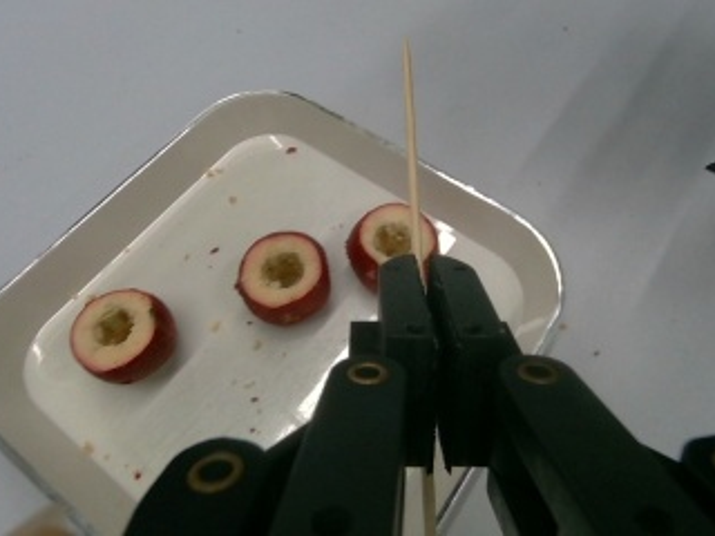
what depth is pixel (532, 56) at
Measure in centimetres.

around 22.7 cm

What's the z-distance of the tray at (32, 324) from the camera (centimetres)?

around 16.6 cm

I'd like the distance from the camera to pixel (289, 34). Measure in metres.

around 0.238 m

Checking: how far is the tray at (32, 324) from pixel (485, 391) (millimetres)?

around 159 mm

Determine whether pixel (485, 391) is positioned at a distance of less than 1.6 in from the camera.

no

